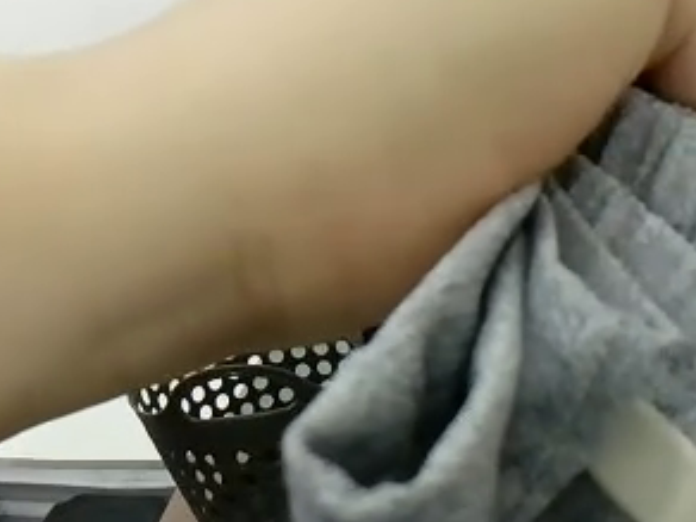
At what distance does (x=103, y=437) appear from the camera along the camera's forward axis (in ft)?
3.19

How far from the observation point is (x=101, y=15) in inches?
67.76

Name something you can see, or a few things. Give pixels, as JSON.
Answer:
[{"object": "pants", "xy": [659, 423]}]

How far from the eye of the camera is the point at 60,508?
4.472 feet

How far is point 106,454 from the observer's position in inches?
37.00

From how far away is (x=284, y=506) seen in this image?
628mm
